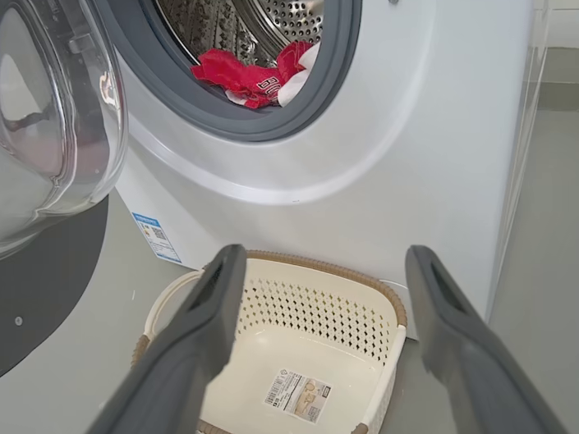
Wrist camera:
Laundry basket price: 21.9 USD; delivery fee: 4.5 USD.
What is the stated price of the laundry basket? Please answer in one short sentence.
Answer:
The stated price of the laundry basket is 21.9 USD.
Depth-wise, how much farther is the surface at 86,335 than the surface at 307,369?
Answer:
147 mm
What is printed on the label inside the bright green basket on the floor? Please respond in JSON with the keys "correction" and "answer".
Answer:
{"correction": "The basket is cream, not bright green.", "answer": "The label bears a picture and some small printed text."}
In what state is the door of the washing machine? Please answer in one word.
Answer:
Open
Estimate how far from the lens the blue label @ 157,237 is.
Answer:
709 mm
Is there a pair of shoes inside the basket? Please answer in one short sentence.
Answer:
No, there is no pair of shoes inside the basket.
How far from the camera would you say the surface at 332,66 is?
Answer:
345 mm
